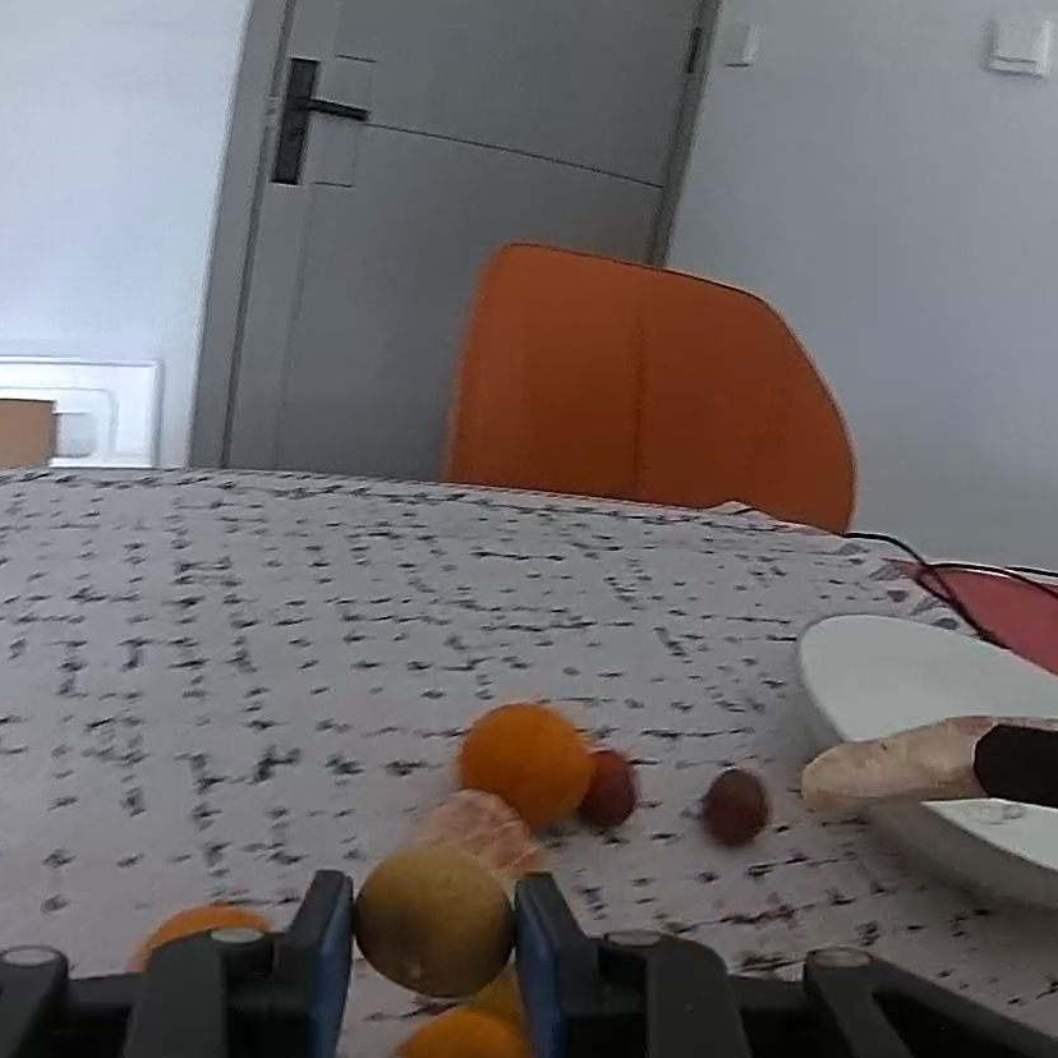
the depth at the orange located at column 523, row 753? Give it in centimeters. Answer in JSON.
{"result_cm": 28.7}
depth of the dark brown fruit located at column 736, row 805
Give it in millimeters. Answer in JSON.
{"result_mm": 310}
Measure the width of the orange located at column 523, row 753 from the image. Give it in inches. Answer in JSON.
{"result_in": 1.6}
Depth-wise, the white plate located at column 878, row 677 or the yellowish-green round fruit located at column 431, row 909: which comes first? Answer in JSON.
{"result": "yellowish-green round fruit"}
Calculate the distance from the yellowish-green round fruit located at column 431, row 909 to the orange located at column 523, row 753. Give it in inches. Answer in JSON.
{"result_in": 5.9}
